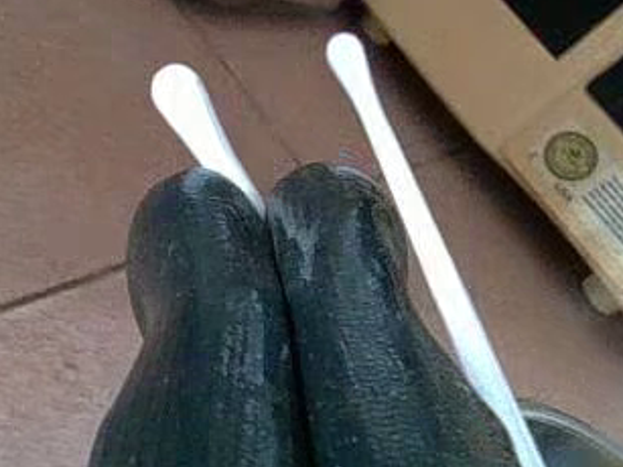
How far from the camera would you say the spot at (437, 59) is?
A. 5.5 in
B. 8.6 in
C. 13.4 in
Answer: C. 13.4 in
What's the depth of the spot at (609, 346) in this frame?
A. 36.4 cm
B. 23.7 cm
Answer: A. 36.4 cm
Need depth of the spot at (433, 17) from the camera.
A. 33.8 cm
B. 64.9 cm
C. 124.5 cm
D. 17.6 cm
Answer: A. 33.8 cm
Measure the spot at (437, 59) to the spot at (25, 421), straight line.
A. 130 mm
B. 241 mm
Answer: B. 241 mm
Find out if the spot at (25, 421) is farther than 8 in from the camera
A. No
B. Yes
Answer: A. No
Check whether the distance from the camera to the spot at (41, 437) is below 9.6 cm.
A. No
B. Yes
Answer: A. No
